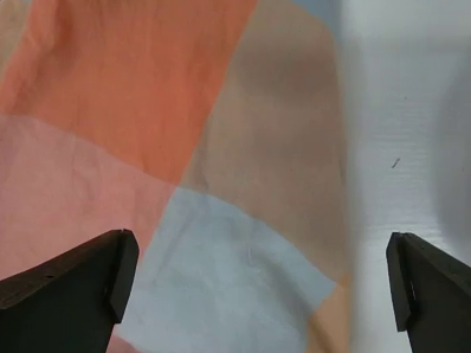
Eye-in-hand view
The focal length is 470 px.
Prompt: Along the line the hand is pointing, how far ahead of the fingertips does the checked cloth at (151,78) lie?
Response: Still 0.101 m.

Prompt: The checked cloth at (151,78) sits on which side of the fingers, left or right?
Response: Confirmed: left.

